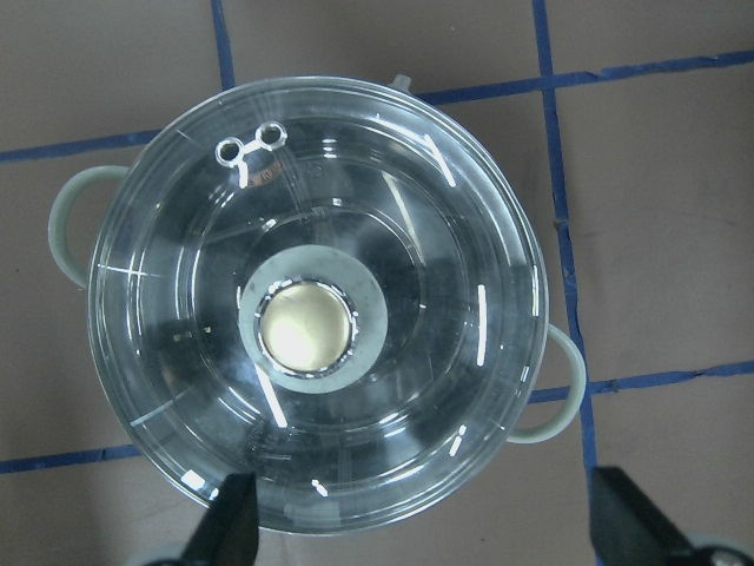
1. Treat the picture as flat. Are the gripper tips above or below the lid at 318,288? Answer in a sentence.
The gripper tips appear below the lid at 318,288 in the picture.
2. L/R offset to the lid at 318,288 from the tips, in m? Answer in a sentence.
Centering the tool tip on the lid at 318,288 calls for a sideways translation of 0.038 m to the left.
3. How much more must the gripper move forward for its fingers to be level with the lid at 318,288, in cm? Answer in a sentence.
Depth-wise, along the approach, the lid at 318,288 lies in front of the fingers by 7.6 cm.
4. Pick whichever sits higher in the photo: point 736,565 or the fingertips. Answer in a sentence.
In the photo, the fingertips appear higher than point 736,565.
